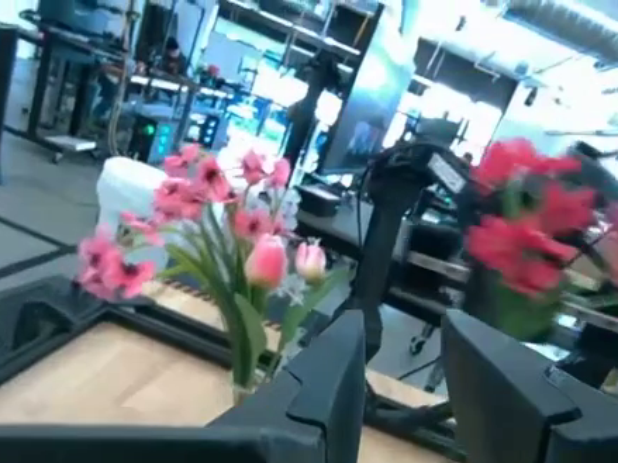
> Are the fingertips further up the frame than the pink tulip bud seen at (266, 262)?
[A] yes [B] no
B
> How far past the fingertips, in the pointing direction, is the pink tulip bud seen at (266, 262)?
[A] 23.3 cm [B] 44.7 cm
A
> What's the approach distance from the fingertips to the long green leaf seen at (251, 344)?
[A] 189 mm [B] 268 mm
B
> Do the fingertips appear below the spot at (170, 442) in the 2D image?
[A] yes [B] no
B
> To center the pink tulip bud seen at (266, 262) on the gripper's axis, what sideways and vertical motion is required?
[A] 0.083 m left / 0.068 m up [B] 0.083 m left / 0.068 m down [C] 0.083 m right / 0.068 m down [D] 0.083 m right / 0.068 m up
B
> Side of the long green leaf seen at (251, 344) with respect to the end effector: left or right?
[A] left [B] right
A
